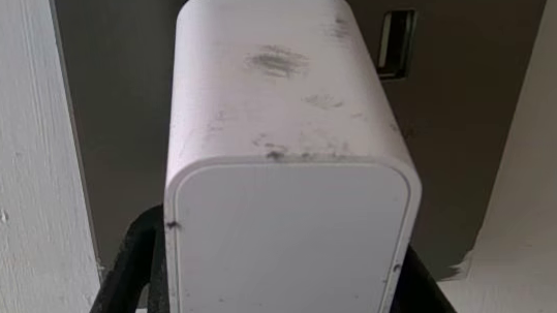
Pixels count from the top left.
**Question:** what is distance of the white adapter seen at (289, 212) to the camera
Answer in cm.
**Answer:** It's about 8.4 centimeters away.

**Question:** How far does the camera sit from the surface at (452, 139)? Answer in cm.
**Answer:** It's 14.7 centimeters away.

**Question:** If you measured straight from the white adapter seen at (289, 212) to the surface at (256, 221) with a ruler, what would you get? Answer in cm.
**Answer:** About 0.4 centimeters, straight-line.

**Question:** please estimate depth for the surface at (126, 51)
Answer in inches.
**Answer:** I'd say 4.9 inches.

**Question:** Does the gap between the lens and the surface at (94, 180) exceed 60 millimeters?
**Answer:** Yes

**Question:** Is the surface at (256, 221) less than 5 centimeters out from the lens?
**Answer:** No

